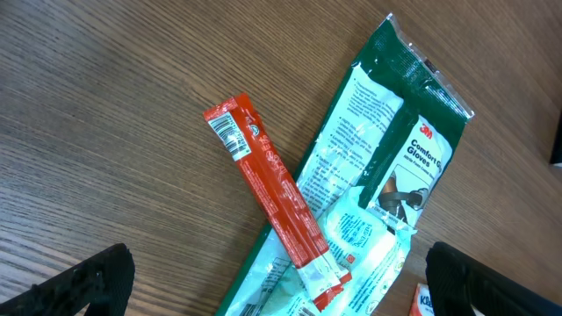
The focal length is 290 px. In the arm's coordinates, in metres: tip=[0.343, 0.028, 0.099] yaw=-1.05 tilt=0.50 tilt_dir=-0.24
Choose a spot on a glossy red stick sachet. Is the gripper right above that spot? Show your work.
Glossy red stick sachet: at (272, 197)
Going straight down, the gripper lands at: (223, 191)
Gap right in the image ≈ 0.029 m
Gap up in the image ≈ -0.002 m
Image right, in the arm's axes = (cos(yaw), sin(yaw)) = (cos(-1.05), sin(-1.05)) = (0.498, -0.867)
Image up, in the arm's axes = (-sin(yaw), cos(yaw)) = (0.867, 0.498)
Move = gap right · image right + gap up · image up = 0.029 · (0.498, -0.867) + (-0.002) · (0.867, 0.498) = (0.013, -0.026) m
New position = tip + move = (0.343, 0.028) + (0.013, -0.026) = (0.356, 0.002) m
Distance to move = √(0.013² + (-0.026)²) = 0.029 m
Lined up (within 0.02 m)? 0.029 ≥ 0.02, so no
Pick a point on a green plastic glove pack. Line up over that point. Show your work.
Green plastic glove pack: at (386, 167)
Going straight down, the gripper lands at: (223, 191)
Gap right in the image ≈ 0.130 m
Gap up in the image ≈ 0.014 m
Image right, in the arm's axes = (cos(yaw), sin(yaw)) = (cos(-1.05), sin(-1.05)) = (0.498, -0.867)
Image up, in the arm's axes = (-sin(yaw), cos(yaw)) = (0.867, 0.498)
Move = gap right · image right + gap up · image up = 0.130 · (0.498, -0.867) + 0.014 · (0.867, 0.498) = (0.077, -0.106) m
New position = tip + move = (0.343, 0.028) + (0.077, -0.106) = (0.420, -0.078) m
Distance to move = √(0.077² + (-0.106)²) = 0.131 m
Lined up before the move (within 0.02 m)? 0.131 ≥ 0.02, so no
